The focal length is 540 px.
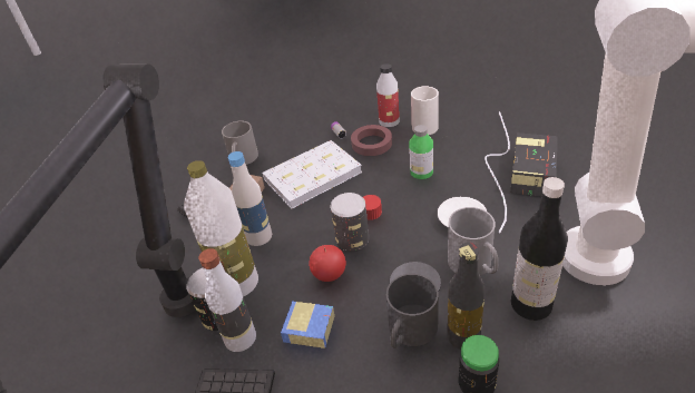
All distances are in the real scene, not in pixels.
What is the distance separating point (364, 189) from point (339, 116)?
0.343 metres

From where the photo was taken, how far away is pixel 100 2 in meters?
2.482

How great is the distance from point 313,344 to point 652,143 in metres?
0.988

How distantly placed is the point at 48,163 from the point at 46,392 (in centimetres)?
46.2

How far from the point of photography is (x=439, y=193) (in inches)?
50.25

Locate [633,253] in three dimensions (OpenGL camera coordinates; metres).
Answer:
(0.561, -0.111, -1.043)

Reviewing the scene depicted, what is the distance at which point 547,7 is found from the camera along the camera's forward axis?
199.1 centimetres

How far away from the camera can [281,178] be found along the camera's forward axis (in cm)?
133.9

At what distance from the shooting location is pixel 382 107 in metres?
1.464

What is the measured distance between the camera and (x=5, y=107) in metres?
1.808

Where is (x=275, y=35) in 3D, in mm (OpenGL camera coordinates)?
(-274, 619, -2034)

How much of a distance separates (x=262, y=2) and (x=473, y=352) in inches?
74.68

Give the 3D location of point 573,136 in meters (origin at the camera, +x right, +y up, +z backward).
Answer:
(0.593, 0.158, -1.387)

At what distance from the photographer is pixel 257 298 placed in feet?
3.601

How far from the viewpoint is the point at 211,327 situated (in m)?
1.041

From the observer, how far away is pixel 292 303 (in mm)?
1041

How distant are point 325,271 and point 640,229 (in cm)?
58.2
